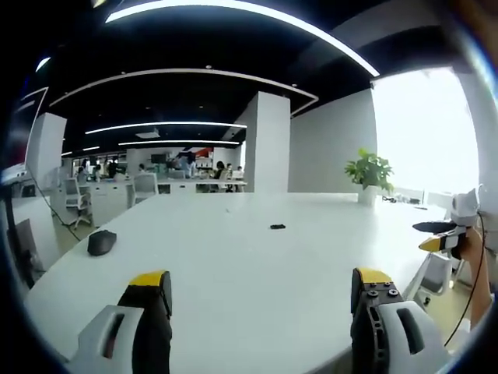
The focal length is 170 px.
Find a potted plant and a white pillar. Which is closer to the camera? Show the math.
Potted plant: pixel (369, 171), depth: about 86.6 cm
White pillar: pixel (267, 114), depth: about 305.0 cm
Depths: 86.6 < 305.0
Answer: potted plant
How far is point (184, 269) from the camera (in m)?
0.219
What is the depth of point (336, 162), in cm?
279.2
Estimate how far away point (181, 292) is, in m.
0.166
